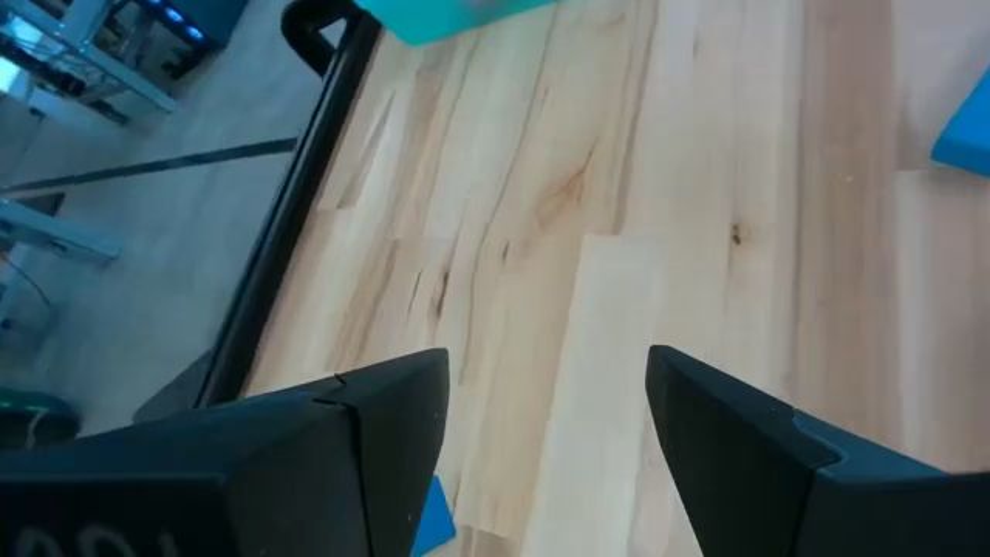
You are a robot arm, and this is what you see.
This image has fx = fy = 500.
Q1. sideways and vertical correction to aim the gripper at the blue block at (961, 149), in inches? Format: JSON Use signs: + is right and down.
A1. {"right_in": 6.4, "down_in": -1.5}

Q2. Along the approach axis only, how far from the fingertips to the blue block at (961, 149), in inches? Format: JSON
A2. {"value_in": 3.8}

